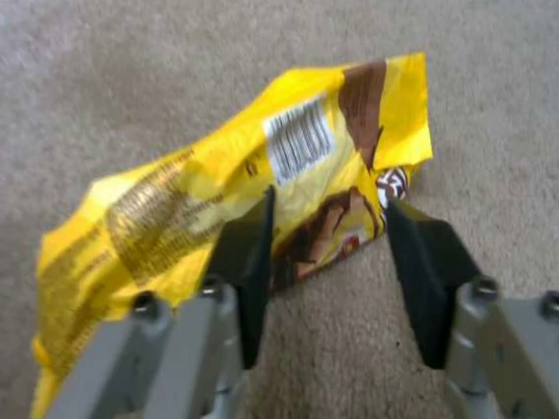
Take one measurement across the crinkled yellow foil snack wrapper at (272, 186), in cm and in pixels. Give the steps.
True span: about 17.4 cm
Edge pixels: (38, 312), (426, 105)
Span in the image = sqrt((426 - 38)^2 + (312 - 105)^2) = 440 px
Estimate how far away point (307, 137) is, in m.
0.14
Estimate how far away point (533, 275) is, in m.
0.16
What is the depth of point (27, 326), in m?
0.13
